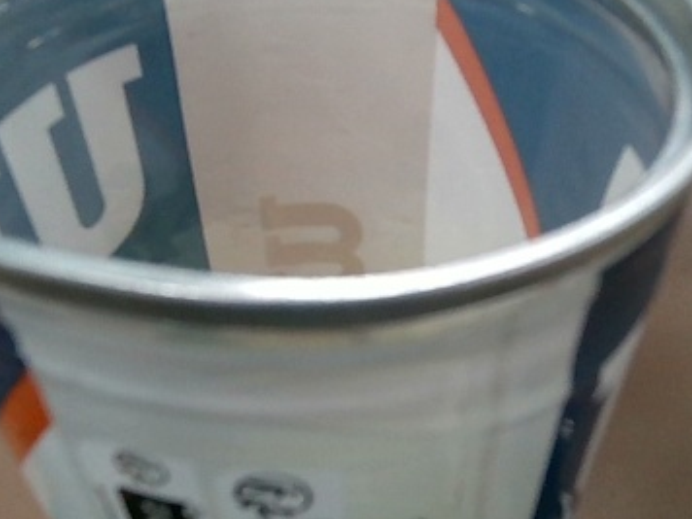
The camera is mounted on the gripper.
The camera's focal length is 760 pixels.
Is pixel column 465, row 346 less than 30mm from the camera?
no

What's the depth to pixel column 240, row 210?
157mm

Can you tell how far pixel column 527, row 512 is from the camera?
92mm

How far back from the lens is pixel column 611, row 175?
113mm

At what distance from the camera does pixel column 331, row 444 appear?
73mm

